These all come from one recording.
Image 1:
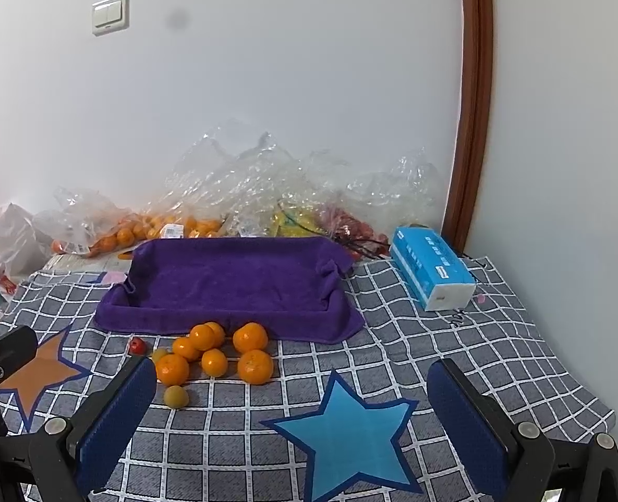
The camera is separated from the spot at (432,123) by 66.3 cm.
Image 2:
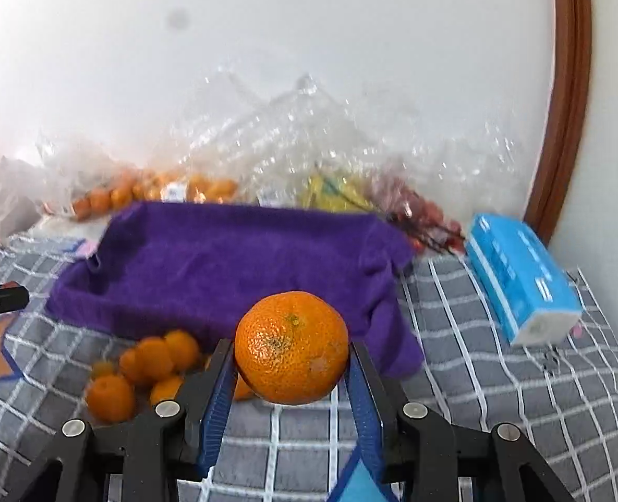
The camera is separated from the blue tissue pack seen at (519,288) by 26.3 cm.
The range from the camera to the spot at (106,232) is 34.3 cm.
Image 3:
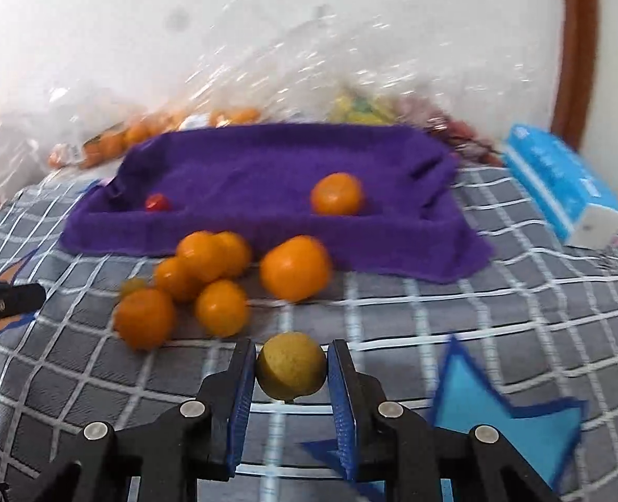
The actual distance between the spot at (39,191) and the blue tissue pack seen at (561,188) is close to 68.1 cm.
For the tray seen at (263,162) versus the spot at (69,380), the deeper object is the tray seen at (263,162).
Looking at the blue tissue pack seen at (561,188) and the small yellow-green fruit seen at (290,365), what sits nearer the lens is the small yellow-green fruit.
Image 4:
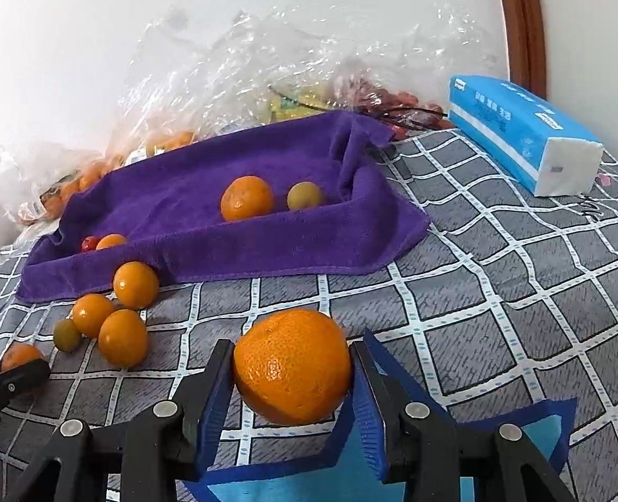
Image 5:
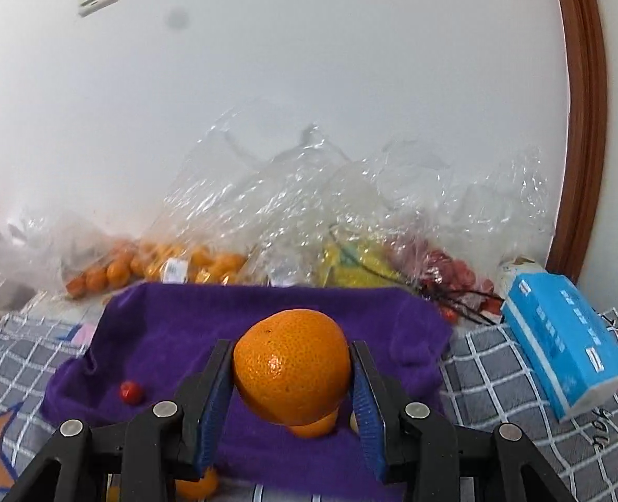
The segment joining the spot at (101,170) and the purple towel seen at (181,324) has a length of 33.1 cm.
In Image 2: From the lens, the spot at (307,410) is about 22.1 cm away.
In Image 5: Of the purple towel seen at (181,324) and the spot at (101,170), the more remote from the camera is the spot at (101,170).
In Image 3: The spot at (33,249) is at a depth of 26.7 cm.
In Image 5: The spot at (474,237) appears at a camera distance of 39.7 cm.
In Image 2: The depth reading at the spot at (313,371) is 10.0 cm.
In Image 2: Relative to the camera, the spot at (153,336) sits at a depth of 25.9 cm.
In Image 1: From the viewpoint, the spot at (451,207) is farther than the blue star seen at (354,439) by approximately 46.2 cm.
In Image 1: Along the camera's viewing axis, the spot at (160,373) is 32.7 cm out.
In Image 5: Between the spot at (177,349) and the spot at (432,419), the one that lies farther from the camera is the spot at (177,349).
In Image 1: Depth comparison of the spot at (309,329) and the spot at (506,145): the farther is the spot at (506,145).
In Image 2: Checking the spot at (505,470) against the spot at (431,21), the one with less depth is the spot at (505,470).
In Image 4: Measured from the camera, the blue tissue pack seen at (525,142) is 20.1 cm away.
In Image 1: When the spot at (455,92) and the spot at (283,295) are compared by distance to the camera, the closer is the spot at (283,295).
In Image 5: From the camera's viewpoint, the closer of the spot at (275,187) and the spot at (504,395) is the spot at (504,395).
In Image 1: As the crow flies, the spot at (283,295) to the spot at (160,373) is 22.5 cm.
